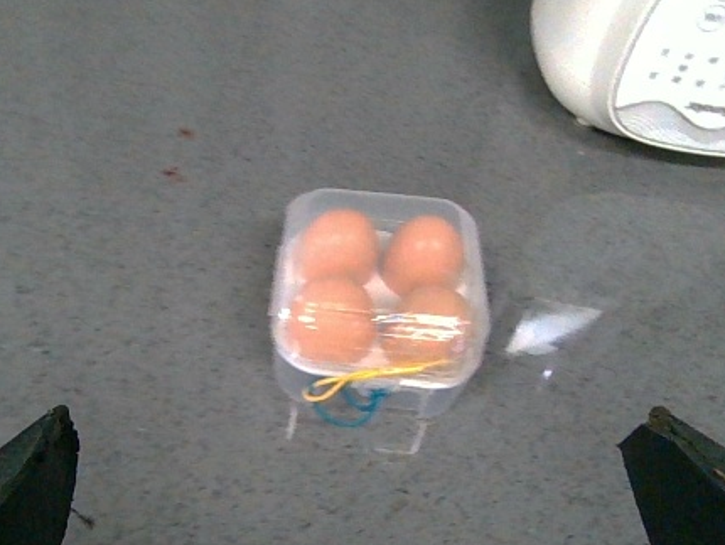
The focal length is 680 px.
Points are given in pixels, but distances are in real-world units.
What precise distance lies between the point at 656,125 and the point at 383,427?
30.7 centimetres

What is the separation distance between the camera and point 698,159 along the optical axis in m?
0.537

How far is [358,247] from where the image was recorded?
0.326m

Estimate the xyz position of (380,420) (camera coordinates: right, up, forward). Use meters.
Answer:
(0.008, -0.073, 0.330)

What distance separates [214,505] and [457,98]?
0.381m

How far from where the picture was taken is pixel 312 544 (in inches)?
11.09

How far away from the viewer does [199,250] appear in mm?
388

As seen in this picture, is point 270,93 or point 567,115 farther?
point 567,115

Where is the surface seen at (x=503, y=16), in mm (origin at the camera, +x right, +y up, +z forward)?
(134, 247, 672)

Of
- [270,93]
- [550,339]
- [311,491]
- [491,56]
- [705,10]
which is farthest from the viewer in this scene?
[491,56]

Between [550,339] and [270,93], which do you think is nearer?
[550,339]

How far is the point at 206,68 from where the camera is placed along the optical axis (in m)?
0.528

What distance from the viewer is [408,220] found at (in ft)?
1.126

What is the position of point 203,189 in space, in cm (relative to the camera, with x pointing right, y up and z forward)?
(-10.2, 5.3, 42.6)

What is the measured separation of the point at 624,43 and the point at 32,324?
0.403m

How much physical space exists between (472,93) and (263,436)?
1.168ft

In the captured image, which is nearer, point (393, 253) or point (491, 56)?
point (393, 253)

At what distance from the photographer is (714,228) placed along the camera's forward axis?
18.90 inches

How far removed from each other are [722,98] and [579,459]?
28.2 cm

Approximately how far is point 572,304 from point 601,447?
3.73 inches

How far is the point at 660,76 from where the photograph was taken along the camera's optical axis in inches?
18.40

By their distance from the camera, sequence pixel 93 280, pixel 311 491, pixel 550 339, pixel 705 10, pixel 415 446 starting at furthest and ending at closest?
pixel 705 10
pixel 550 339
pixel 93 280
pixel 415 446
pixel 311 491

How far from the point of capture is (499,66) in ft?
1.959
